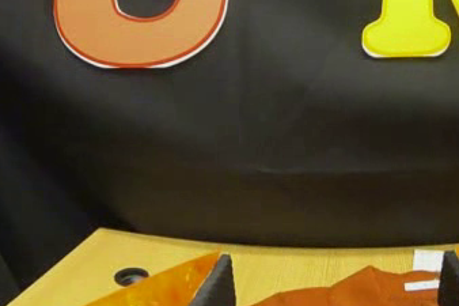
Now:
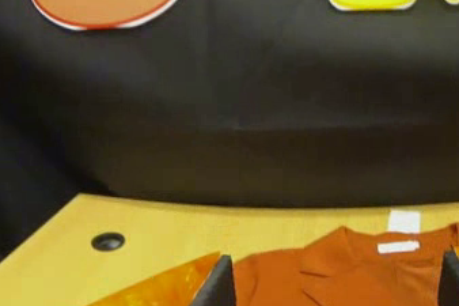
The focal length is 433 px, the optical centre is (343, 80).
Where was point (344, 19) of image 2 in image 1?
[377, 66]
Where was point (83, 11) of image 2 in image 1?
[113, 50]
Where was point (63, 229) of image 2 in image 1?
[83, 262]
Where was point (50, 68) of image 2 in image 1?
[76, 104]
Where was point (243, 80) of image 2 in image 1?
[275, 123]
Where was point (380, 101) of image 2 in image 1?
[410, 145]
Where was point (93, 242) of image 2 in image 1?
[115, 277]
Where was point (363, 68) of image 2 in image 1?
[394, 113]
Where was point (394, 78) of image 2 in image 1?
[424, 122]
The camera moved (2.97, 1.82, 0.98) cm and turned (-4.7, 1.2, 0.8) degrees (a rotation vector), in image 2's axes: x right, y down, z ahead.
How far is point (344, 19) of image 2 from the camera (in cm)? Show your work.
In image 1: (377, 66)
Lens distortion: too large to triangulate
Estimated depth: about 52.8 cm
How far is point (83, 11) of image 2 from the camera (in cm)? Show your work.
In image 1: (113, 50)
Lens distortion: too large to triangulate
Estimated depth: about 52.3 cm
